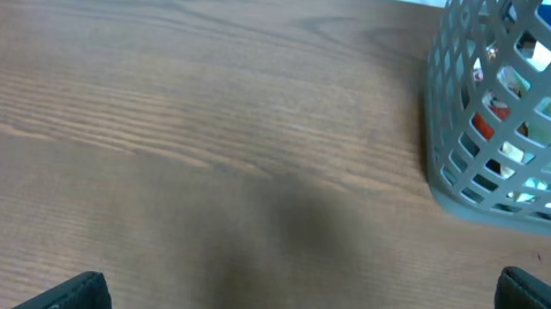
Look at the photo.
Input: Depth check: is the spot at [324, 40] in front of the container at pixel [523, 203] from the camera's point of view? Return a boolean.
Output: False
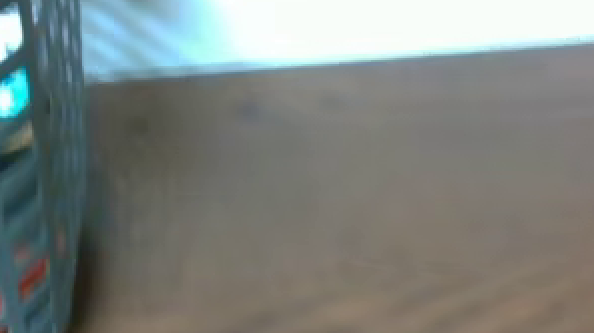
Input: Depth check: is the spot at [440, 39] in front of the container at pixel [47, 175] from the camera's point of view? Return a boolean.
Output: False
